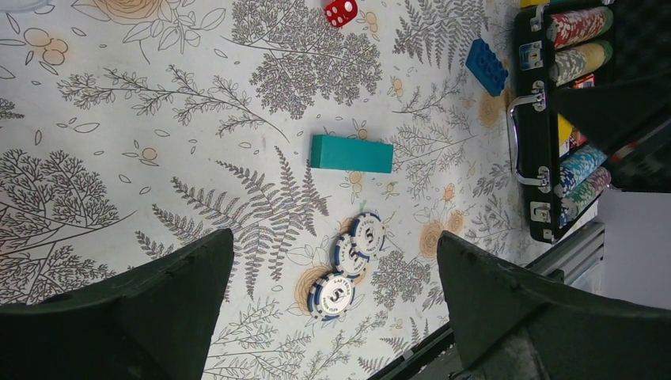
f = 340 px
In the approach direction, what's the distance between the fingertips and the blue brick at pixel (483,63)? 10.1 in
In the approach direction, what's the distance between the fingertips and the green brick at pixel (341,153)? 4.4 in
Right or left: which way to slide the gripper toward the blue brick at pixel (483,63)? Right
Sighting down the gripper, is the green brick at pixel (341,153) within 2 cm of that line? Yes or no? No
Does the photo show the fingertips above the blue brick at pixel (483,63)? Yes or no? No
